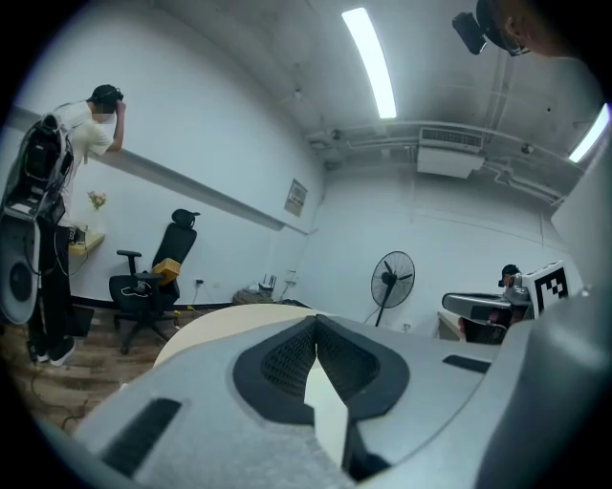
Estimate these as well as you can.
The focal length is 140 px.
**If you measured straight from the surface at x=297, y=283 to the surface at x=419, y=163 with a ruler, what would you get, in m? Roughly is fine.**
2.9 m

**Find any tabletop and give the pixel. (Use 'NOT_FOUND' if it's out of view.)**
x=211, y=329

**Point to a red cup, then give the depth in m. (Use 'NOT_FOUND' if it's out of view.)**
NOT_FOUND

